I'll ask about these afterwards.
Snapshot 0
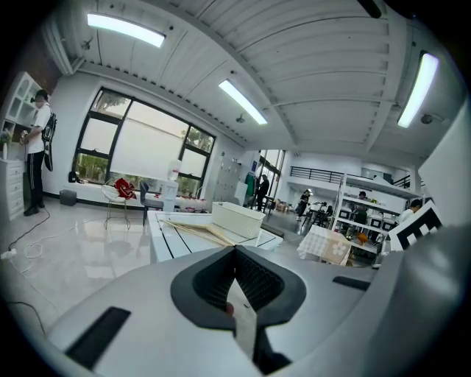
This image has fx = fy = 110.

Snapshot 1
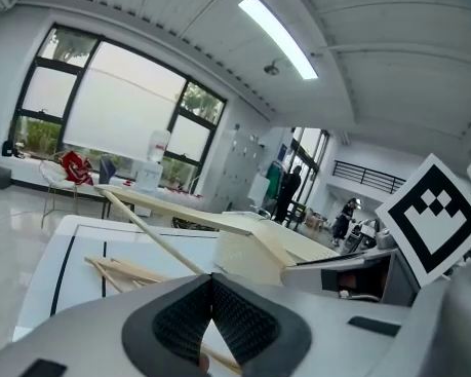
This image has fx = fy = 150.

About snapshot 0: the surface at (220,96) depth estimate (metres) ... 2.02
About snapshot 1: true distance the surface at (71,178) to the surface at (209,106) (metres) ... 2.74
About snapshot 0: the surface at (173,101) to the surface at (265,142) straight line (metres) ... 3.03
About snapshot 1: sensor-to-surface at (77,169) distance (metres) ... 1.10
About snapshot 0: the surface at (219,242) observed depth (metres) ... 0.51
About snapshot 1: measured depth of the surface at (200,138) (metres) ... 3.09
